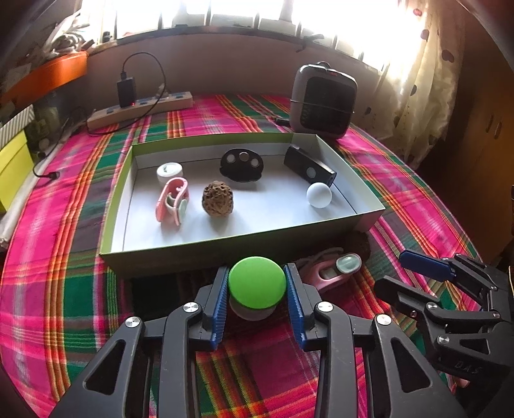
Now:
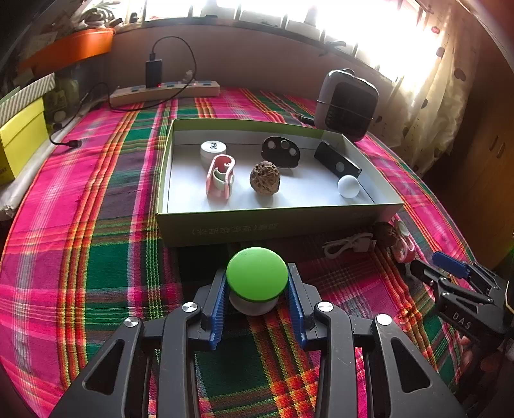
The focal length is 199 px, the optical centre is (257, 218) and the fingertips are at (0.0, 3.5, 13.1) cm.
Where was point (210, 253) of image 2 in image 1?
[160, 283]
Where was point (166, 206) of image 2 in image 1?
[122, 239]
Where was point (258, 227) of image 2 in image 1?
[202, 256]
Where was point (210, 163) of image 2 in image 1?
[163, 189]
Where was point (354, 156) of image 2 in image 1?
[329, 157]
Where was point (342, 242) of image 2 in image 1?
[301, 262]
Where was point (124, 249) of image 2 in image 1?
[90, 281]
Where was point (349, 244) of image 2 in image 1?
[310, 263]
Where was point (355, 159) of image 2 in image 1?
[330, 161]
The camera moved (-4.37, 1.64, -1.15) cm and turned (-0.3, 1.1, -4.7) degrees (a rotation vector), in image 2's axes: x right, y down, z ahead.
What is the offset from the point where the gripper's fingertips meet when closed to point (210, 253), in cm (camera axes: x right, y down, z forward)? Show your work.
Match in image 1: (160, 283)
Lens distortion: too large to triangulate
Estimated depth ≈ 14.0 cm
Right of the camera = (x - centre x) × depth / focal length = (210 - 257) × 14.0 / 199 = -3.3 cm
Down from the camera = (y - centre y) × depth / focal length = (253 - 218) × 14.0 / 199 = 2.5 cm
From the fingertips = (right, down, depth) - fingertips = (-3.3, 2.5, 14.0) - (0.0, 3.5, 13.1) = (-3.3, -1.0, 0.9) cm
Between the fingers? maybe
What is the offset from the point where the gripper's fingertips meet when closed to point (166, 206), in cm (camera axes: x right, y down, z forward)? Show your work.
Match in image 1: (122, 239)
Lens distortion: too large to triangulate
Estimated depth ≈ 14.6 cm
Right of the camera ≈ -7.2 cm
Down from the camera ≈ -1.0 cm
From the fingertips = (right, down, depth) - fingertips = (-7.2, -1.0, 14.6) - (0.0, 3.5, 13.1) = (-7.2, -4.5, 1.5) cm
Between the fingers? no
